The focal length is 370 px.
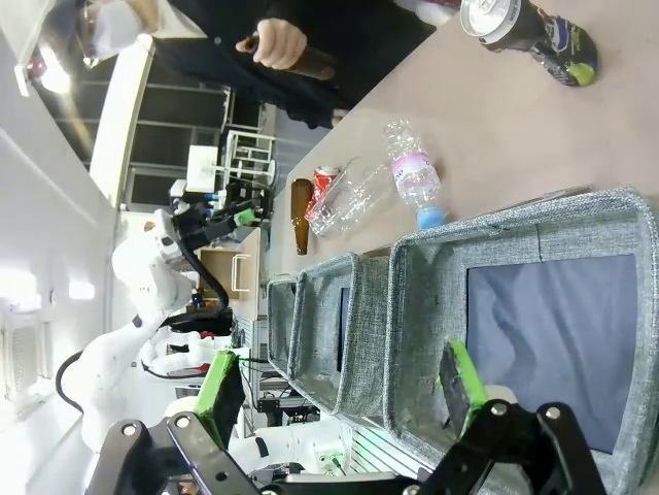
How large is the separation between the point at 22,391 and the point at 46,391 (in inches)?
19.42

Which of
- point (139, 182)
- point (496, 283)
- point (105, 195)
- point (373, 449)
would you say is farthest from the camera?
point (139, 182)

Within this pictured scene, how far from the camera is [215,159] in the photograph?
521.3cm

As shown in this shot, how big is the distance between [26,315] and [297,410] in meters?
2.268

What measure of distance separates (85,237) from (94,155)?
163.3 centimetres

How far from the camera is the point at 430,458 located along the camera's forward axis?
31.1cm

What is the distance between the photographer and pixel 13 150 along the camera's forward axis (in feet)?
6.397

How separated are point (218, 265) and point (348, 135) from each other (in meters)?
2.191

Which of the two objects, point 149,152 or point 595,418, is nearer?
point 595,418

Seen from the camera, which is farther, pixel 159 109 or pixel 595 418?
pixel 159 109

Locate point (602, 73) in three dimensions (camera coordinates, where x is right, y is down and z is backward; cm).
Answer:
(23.8, -15.7, -23.7)

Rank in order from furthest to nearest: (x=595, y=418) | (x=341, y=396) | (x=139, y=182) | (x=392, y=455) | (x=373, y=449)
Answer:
1. (x=139, y=182)
2. (x=373, y=449)
3. (x=392, y=455)
4. (x=341, y=396)
5. (x=595, y=418)

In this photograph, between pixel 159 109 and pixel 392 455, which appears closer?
pixel 392 455

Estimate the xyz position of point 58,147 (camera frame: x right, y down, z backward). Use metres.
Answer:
(-2.618, -1.022, -2.822)

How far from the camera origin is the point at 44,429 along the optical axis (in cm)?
224.6

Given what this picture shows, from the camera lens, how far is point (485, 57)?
1.242 feet

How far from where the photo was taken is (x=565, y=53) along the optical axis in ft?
0.751

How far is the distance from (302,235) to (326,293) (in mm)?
247

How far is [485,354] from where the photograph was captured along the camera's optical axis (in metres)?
0.363

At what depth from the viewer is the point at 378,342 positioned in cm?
46.3

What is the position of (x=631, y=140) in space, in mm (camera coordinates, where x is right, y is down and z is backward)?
(240, -91, -219)

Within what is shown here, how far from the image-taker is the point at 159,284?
27.23 inches

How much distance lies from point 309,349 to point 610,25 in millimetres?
703
